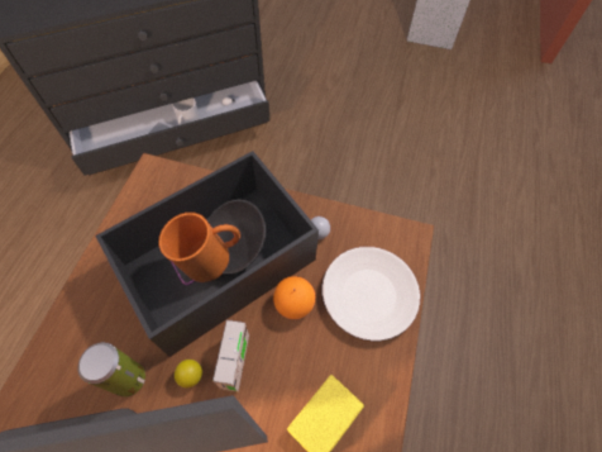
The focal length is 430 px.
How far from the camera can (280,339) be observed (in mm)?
741

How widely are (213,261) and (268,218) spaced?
0.171 m

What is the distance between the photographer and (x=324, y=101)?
1.978m

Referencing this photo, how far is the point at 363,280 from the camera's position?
789mm

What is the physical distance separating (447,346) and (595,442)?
480 millimetres

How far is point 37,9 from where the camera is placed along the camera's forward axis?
1.247 meters

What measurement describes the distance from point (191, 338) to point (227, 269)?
129 millimetres

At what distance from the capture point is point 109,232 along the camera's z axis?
70.0 centimetres

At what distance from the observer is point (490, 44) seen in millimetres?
2184

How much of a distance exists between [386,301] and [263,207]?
0.296m

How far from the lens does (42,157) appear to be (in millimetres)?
1805

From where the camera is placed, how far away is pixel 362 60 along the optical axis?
6.945ft

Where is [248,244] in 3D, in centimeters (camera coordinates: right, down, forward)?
(-9.5, 3.4, 78.5)

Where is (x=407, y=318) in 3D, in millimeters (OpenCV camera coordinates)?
(180, 155, 741)

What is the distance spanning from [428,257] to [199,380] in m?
0.455

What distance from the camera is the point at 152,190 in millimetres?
879

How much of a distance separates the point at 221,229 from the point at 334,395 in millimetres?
309

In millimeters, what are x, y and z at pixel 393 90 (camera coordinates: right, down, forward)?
(439, -641, 2019)
